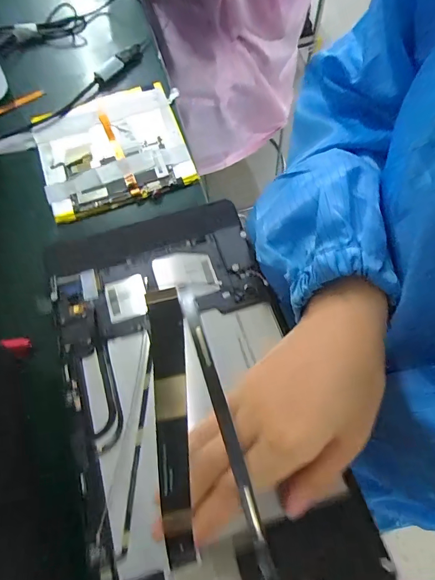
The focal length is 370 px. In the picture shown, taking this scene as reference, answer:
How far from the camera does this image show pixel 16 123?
368mm

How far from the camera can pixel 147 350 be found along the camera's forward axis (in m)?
0.243

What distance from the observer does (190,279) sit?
0.267 metres

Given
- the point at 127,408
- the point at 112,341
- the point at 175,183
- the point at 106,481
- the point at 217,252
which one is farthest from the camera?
the point at 175,183

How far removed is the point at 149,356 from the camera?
0.791 feet

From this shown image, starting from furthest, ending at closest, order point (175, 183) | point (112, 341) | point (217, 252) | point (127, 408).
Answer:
point (175, 183)
point (217, 252)
point (112, 341)
point (127, 408)

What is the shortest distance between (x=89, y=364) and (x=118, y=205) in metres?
0.149

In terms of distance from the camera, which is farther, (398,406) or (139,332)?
(139,332)

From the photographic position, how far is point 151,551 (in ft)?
0.600

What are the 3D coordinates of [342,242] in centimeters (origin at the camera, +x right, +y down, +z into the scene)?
(6.8, -2.5, 20.1)

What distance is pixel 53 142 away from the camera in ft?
1.175

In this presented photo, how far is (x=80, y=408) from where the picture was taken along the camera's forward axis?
22.4cm

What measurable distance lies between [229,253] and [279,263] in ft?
0.179

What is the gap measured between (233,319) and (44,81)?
33.8cm

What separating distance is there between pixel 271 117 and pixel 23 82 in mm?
684

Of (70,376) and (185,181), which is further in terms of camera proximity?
(185,181)

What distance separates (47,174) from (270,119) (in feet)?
2.430

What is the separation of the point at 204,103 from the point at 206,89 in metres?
0.025

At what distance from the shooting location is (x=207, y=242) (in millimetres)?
280

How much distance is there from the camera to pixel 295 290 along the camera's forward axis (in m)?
0.222

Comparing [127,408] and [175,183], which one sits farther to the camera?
[175,183]

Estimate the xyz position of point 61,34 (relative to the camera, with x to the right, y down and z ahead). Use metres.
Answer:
(-0.166, -0.271, 0.420)

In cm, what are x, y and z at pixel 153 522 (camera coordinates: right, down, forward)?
(-3.5, 12.6, 18.9)
